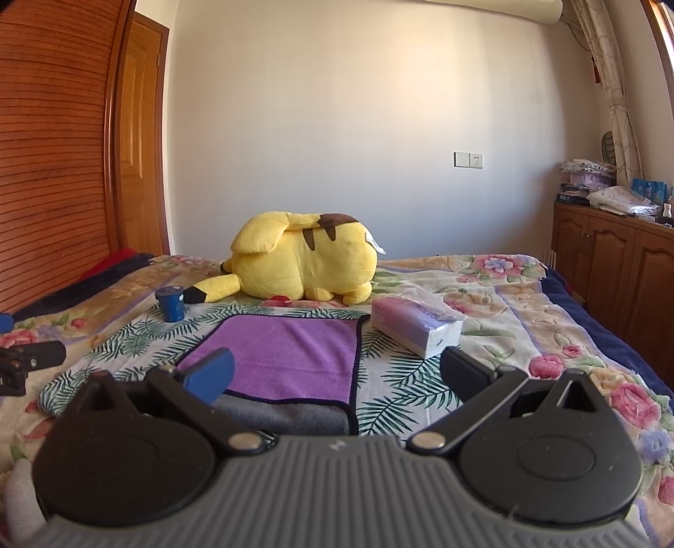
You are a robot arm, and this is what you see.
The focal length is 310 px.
Suppose the image were accidentally flipped horizontally. Would the blue cup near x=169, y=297 then show up to the right or left of the lilac tissue pack?
right
From the camera's view, to catch the lilac tissue pack before it topples sideways into the yellow plush toy, put the support on its right or left side?
left
To push the blue cup off the nearer of the photo's left and right edges, which side of it do I poke, left or right?
right
If someone denied that the lilac tissue pack is farther from the camera than the yellow plush toy, would they be wrong or right?
right
